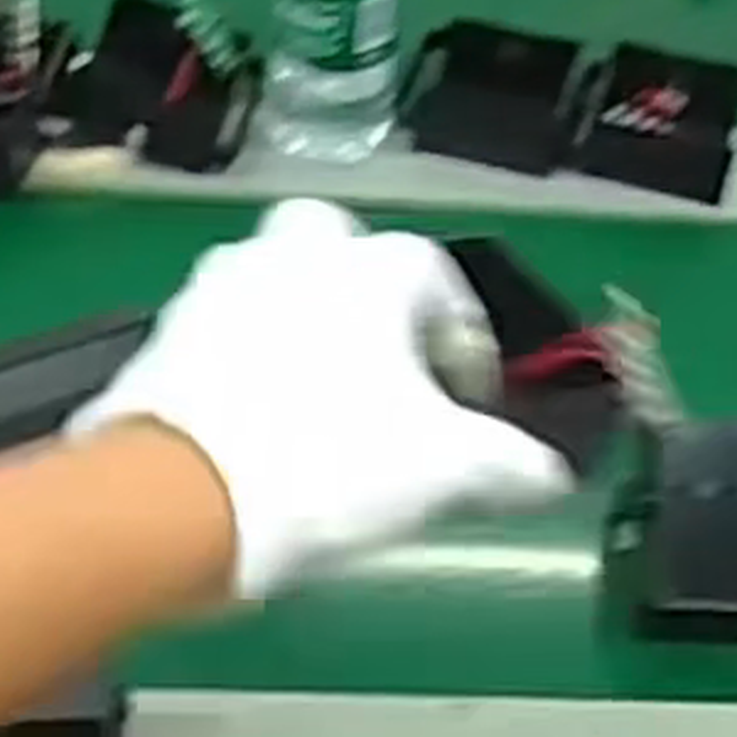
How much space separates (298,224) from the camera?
0.45 m

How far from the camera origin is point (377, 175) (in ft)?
2.66

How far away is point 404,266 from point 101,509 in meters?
0.14

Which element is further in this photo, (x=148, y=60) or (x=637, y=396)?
(x=148, y=60)

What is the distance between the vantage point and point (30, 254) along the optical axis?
792mm

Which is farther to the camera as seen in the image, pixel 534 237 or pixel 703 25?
pixel 703 25

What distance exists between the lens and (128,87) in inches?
32.06

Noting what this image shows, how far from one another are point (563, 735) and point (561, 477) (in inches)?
7.82

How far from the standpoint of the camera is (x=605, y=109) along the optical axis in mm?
831

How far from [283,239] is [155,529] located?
0.427 ft

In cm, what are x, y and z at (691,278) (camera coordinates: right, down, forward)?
(19.6, -5.5, 91.9)

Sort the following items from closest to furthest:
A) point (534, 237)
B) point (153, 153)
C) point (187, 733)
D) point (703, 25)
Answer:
point (187, 733)
point (153, 153)
point (534, 237)
point (703, 25)

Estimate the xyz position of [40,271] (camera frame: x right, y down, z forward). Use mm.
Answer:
(-172, -51, 797)

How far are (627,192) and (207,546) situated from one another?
50.8 centimetres

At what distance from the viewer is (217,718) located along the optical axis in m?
0.56

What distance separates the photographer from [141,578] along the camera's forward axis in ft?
1.11

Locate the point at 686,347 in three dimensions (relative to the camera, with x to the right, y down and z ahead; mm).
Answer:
(196, -13, 937)

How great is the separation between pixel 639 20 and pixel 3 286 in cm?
61.8

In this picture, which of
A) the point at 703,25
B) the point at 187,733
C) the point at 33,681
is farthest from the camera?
the point at 703,25

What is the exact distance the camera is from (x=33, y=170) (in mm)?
760

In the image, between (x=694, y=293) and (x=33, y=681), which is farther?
(x=694, y=293)

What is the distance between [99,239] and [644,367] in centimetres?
39.9

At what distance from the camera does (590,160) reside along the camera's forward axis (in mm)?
820
